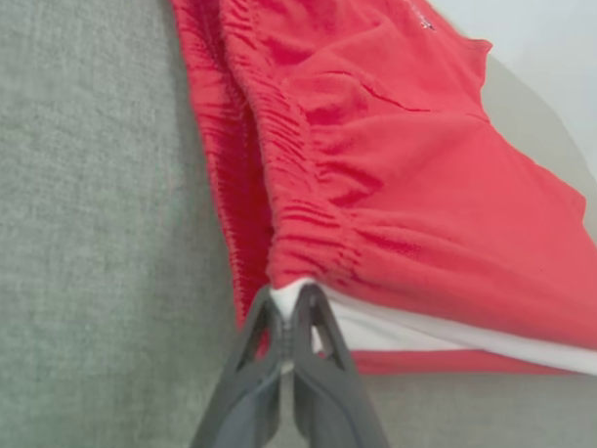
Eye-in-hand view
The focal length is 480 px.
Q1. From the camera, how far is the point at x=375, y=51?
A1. about 9.6 in

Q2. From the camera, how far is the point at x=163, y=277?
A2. about 5.1 in

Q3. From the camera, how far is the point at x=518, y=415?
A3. about 8.7 in

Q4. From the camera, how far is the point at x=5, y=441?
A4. about 3.6 in

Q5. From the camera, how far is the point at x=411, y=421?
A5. about 6.7 in

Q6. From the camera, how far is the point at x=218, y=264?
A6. about 5.7 in

